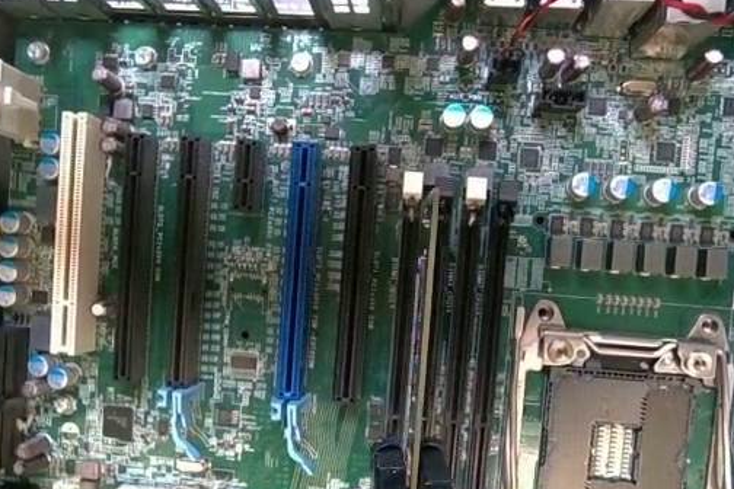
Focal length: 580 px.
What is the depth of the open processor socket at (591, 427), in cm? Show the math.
Physical span ≈ 7.5 cm
Edges: (508, 420), (729, 439)
Span in pixels = √((729 - 508)² + (439 - 420)²) = 222 px
Depth = focal length × physical span / span in pixels = 580 × 7.5 / 222 = 19.6 cm
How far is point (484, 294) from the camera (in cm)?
20.1
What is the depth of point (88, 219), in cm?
20.4
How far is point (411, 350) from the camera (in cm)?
20.4
